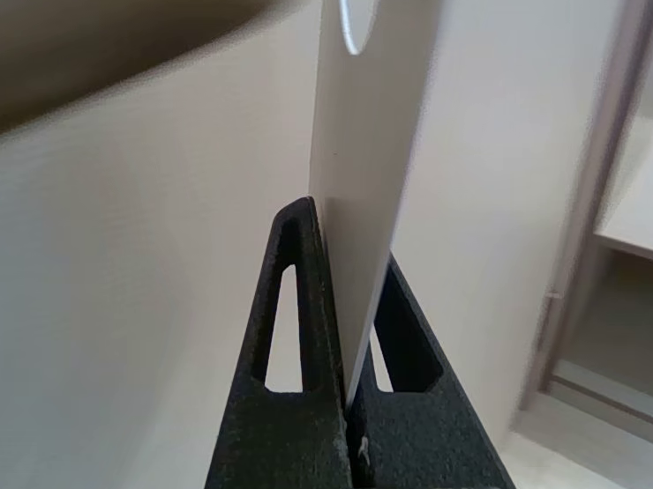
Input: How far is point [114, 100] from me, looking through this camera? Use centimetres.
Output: 16 centimetres
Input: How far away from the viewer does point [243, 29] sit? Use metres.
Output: 0.19 metres
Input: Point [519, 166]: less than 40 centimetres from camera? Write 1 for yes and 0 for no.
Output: 0
